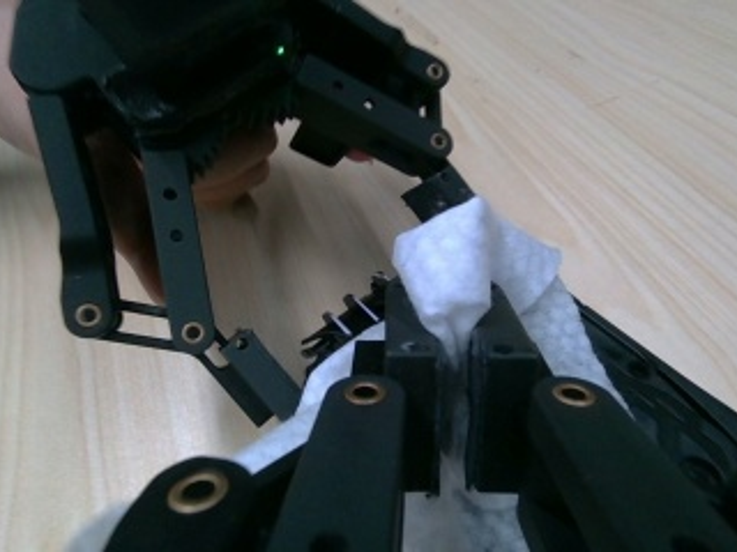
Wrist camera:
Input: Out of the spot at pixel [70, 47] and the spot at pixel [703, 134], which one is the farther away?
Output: the spot at pixel [703, 134]
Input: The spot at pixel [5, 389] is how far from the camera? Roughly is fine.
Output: approx. 0.17 meters
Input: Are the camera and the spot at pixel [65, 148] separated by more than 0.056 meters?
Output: yes
